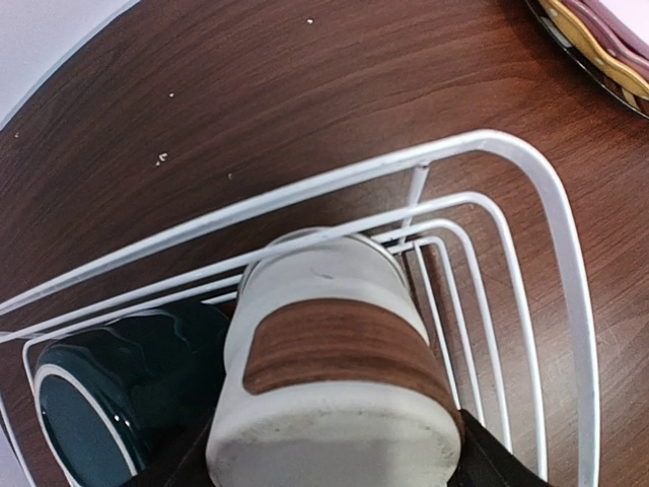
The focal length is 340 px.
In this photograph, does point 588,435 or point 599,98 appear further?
point 599,98

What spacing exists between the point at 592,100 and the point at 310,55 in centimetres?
20.2

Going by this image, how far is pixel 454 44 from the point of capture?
19.0cm

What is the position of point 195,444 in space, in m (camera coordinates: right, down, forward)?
(-0.034, 0.047, 0.071)

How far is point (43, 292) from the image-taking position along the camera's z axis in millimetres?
90

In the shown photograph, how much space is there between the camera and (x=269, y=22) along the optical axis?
0.668ft

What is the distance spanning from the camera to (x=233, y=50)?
206 millimetres

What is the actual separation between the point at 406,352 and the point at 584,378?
5.4 cm

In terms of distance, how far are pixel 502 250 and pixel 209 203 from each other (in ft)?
0.593

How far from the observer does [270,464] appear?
0.064 meters

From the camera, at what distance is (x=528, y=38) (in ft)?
0.605

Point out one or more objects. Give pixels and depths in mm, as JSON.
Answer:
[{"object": "beige-and-brown cup", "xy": [335, 355], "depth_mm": 71}, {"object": "dark green cup", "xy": [112, 397], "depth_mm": 87}]

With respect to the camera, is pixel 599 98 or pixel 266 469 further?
pixel 599 98

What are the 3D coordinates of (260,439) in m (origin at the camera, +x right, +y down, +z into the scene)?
(-0.015, 0.039, 0.063)

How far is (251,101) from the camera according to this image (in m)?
0.203

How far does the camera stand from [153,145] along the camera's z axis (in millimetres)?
209

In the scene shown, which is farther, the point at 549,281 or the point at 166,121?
the point at 166,121

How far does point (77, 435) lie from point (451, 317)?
0.193 meters
